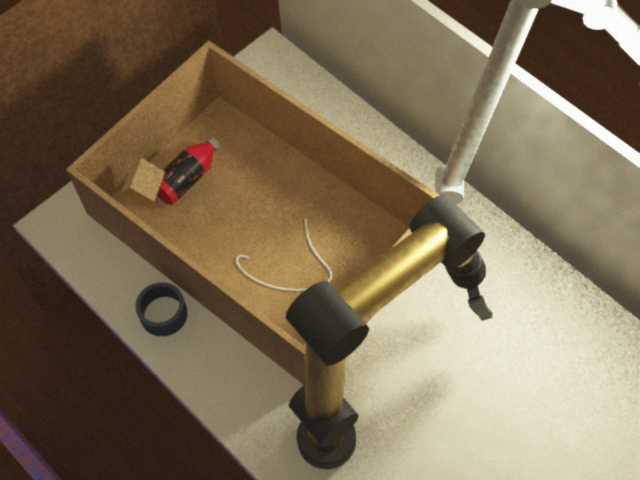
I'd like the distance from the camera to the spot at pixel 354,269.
About 6.7 feet.
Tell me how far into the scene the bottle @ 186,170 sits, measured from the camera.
About 6.9 feet.
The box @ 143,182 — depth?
About 6.7 feet.
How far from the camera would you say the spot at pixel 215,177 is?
About 7.1 feet.
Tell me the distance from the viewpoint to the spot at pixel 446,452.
About 6.1 feet.
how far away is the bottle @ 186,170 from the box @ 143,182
About 0.4 feet.
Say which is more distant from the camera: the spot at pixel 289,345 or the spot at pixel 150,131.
The spot at pixel 150,131.
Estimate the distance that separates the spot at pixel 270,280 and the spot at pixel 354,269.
About 0.5 feet.
